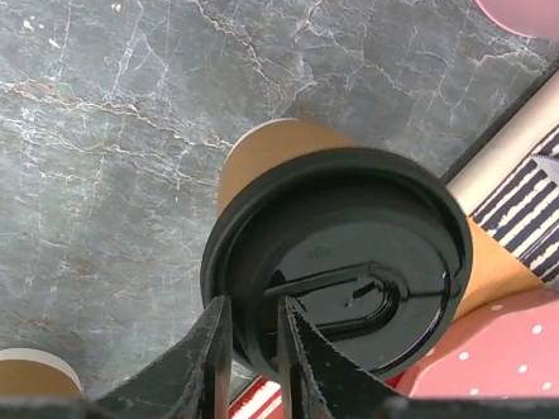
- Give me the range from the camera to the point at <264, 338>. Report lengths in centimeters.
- 15.0 cm
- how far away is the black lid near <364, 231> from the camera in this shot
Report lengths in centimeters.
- 14.0 cm
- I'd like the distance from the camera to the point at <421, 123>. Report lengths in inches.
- 9.7 in
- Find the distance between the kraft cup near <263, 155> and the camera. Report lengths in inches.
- 7.5 in
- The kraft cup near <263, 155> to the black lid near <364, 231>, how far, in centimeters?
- 6.5 cm
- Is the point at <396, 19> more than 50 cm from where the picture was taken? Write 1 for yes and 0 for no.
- 0
